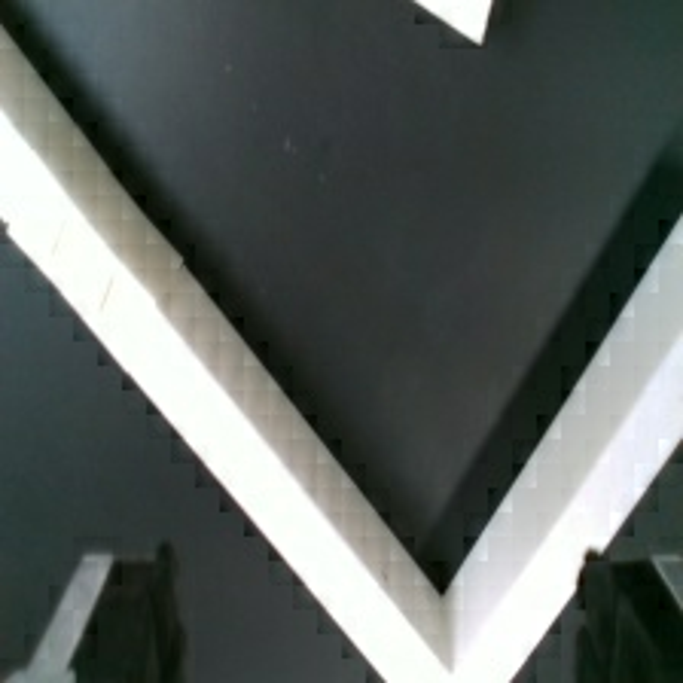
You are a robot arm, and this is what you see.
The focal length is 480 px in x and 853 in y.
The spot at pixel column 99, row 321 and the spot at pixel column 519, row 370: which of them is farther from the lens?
The spot at pixel column 519, row 370.
